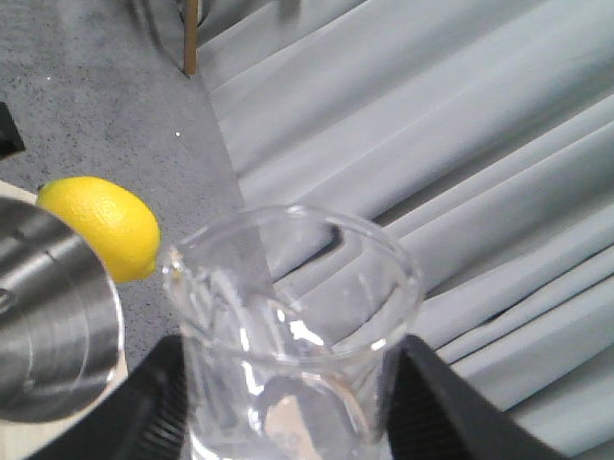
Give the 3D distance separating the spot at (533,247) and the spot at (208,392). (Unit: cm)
Around 56.8 cm.
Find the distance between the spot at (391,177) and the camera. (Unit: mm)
Around 691 mm.
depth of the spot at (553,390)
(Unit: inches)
Around 22.1 in.
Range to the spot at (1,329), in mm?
Around 107 mm.
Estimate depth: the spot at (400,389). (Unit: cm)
Around 10.5 cm.
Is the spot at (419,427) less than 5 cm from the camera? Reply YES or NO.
NO.
